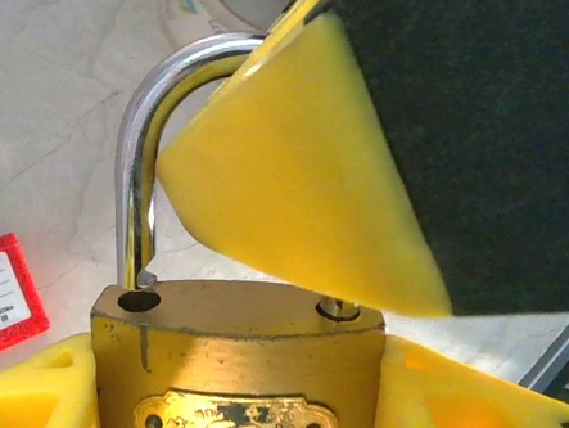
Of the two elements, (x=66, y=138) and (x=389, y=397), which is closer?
(x=389, y=397)

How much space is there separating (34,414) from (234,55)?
58mm

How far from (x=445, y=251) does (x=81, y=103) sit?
24.1 centimetres

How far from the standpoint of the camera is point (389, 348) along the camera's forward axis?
0.084 meters

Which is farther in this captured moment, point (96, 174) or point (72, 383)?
point (96, 174)

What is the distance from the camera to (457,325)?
0.339 metres

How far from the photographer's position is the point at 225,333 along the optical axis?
0.245 ft

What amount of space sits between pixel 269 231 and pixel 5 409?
0.044 metres

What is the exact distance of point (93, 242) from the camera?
0.241 meters

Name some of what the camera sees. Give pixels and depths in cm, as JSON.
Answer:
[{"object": "brass padlock", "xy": [239, 384], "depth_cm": 7.5}]

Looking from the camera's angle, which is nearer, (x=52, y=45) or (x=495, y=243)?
(x=495, y=243)

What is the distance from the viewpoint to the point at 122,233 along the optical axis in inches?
3.00

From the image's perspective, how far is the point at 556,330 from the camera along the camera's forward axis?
0.380 meters

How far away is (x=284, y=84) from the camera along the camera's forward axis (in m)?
0.048

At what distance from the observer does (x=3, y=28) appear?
0.783ft

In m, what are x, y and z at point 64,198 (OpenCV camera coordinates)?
(-0.108, -0.007, 0.238)

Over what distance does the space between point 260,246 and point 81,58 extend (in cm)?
23.6

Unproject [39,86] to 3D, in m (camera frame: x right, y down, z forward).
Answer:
(-0.125, -0.065, 0.242)
